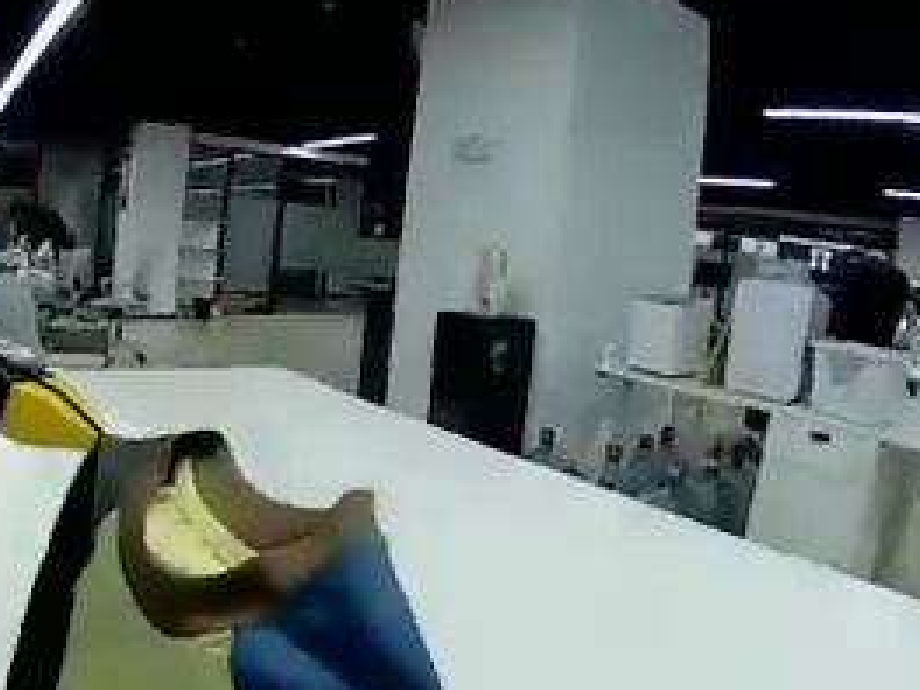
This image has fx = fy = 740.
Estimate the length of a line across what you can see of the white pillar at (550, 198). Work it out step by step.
Real size ≈ 136.0 cm
Edge pixels: (410, 183), (695, 214)
Apparent size = √((695 - 410)² + (214 - 183)²) = 287 px
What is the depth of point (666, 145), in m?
3.19
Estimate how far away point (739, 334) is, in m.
2.34
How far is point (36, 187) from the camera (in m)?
5.33
